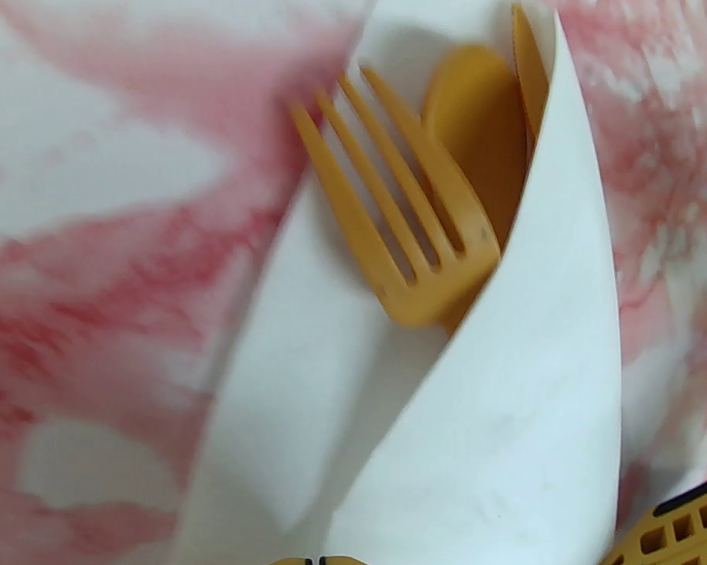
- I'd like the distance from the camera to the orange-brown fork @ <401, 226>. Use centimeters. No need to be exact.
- Depth: 9 cm.
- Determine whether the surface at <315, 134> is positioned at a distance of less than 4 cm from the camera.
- no
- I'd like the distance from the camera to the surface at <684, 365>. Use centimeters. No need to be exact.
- Roughly 18 cm.
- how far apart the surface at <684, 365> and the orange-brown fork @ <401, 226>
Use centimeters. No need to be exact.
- About 17 cm.
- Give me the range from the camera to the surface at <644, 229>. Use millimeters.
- About 160 mm.
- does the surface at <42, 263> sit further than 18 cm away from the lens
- no
